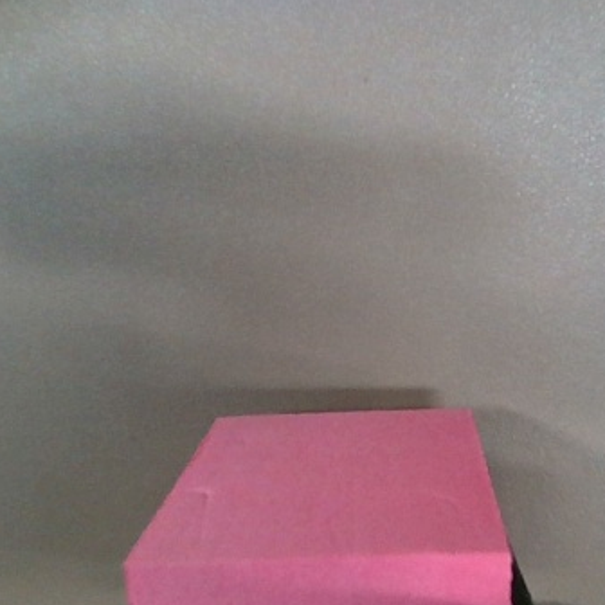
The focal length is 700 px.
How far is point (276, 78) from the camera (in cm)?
16.4
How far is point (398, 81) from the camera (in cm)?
16.2
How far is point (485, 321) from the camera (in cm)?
17.3
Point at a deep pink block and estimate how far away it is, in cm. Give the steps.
Position in the image: (321, 568)
Edges: (126, 572), (510, 572)
Size in the image = 510 − 126 = 384 px
True size ≈ 5.9 cm
Depth = focal length × true size / size in the image = 700 × 5.9 / 384 = 10.8 cm
